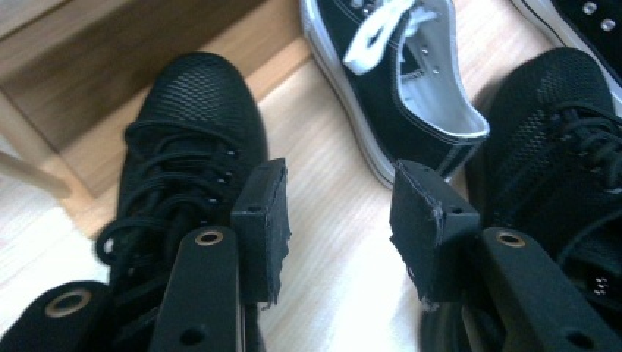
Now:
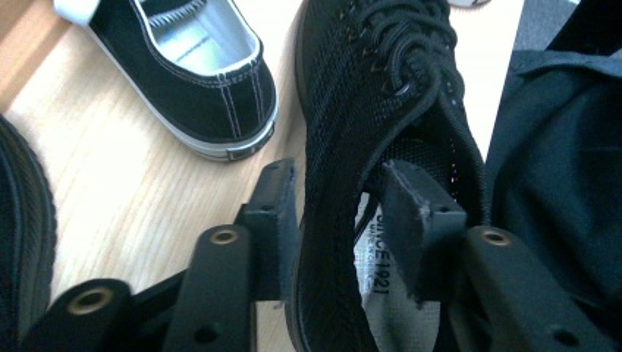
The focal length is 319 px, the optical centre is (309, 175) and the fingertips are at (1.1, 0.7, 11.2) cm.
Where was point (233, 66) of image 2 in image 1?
[472, 135]
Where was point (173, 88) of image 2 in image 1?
[404, 132]
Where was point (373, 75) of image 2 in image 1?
[581, 172]
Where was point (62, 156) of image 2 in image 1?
[281, 150]
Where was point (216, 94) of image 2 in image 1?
[446, 148]
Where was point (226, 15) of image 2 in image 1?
[439, 89]
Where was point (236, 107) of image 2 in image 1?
[452, 161]
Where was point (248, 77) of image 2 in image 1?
[474, 144]
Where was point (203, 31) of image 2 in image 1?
[407, 93]
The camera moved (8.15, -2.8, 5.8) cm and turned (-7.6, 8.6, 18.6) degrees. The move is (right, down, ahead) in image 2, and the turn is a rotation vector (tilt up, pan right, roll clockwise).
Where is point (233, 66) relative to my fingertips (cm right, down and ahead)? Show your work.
Same point in image 1: (472, 135)
Lens distortion: small
Corrected for the turn = (472, 135) rotated by (7.6, -8.6, -18.6) degrees = (394, 54)
Shift in x = 394 − 233 = 161 px
Pixels from centre = 394 − 309 = 85 px
Depth = (focal length × move right − pixels from centre × move ahead) / shift = (319 × 8.15 − 85 × 5.8) / 161 = (2599.85 − 493) / 161 = 2106.85 / 161 = 13.1 cm
Right of the camera = (x − centre x) × depth / focal length = (233 − 309) × 13.1 / 319 = -3.1 cm
Down from the camera = (y − centre y) × depth / focal length = (66 − 175) × 13.1 / 319 = -4.5 cm
From the fingertips = (right, down, depth) − fingertips = (-3.1, -4.5, 13.1) − (1.1, 0.7, 11.2) = (-4.2, -5.2, 1.9) cm
If I closed now, would that point be between the fingertips? no
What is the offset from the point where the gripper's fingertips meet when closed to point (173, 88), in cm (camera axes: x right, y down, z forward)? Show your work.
Same point in image 1: (404, 132)
Lens distortion: small
Corrected for the turn = (404, 132) rotated by (7.6, -8.6, -18.6) degrees = (331, 70)
Shift in x = 331 − 173 = 158 px
Pixels from centre = 331 − 309 = 22 px
Depth = (focal length × move right − pixels from centre × move ahead) / shift = (319 × 8.15 − 22 × 5.8) / 158 = (2599.85 − 127.6) / 158 = 2472.25 / 158 = 15.6 cm
Right of the camera = (x − centre x) × depth / focal length = (173 − 309) × 15.6 / 319 = -6.7 cm
Down from the camera = (y − centre y) × depth / focal length = (88 − 175) × 15.6 / 319 = -4.3 cm
From the fingertips = (right, down, depth) − fingertips = (-6.7, -4.3, 15.6) − (1.1, 0.7, 11.2) = (-7.8, -5.0, 4.4) cm
If I closed now, would that point be between the fingertips? no
